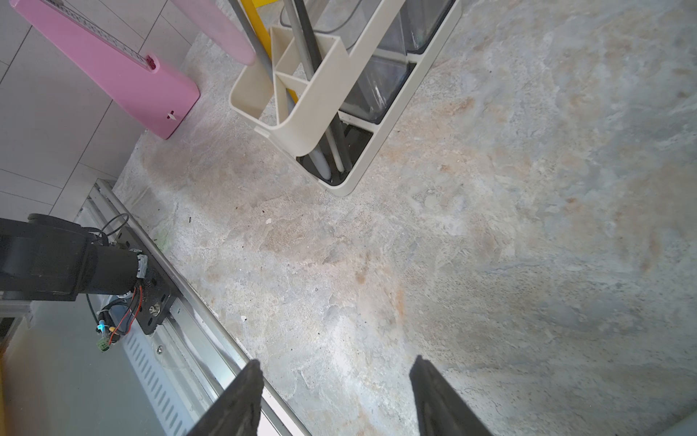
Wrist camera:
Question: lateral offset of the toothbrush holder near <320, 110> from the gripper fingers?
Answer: Left: 0.014 metres.

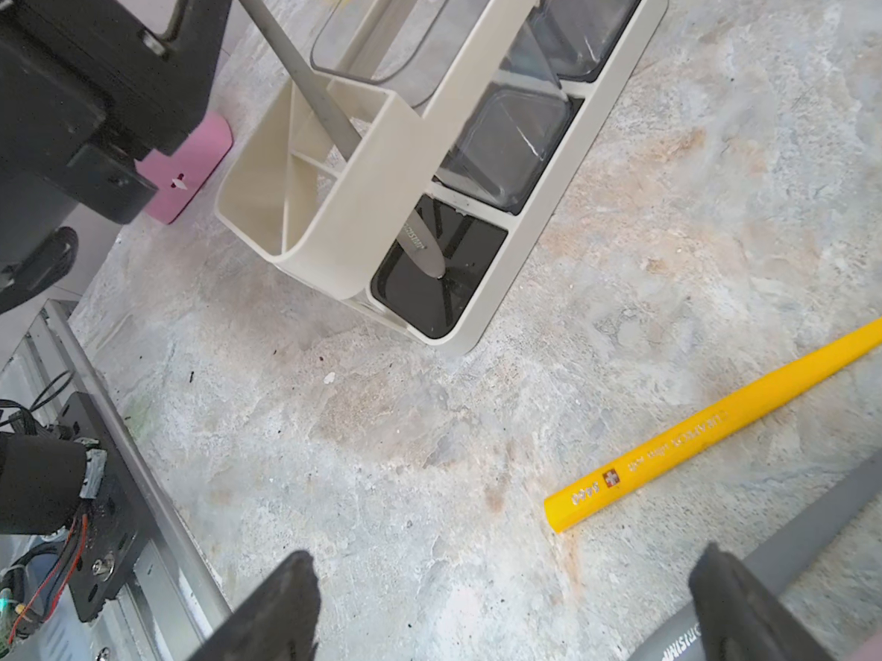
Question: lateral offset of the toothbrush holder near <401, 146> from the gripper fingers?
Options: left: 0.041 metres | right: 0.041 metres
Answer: left: 0.041 metres

